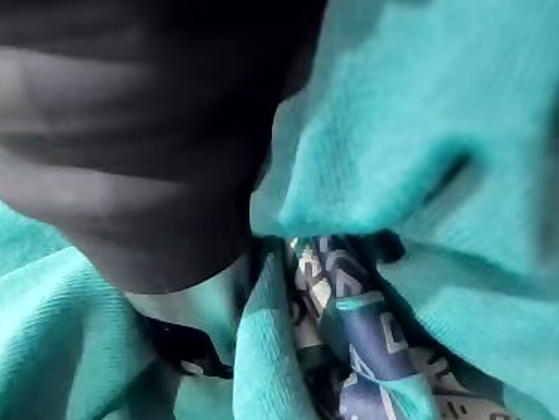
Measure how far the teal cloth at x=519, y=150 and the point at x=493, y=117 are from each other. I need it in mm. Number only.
5
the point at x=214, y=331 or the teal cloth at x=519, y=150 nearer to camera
teal cloth at x=519, y=150
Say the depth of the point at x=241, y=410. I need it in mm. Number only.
74
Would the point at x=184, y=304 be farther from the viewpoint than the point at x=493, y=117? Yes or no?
Yes.
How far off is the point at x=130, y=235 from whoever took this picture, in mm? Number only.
65
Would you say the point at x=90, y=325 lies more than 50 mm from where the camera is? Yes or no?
Yes.
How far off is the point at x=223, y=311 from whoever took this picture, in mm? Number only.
79
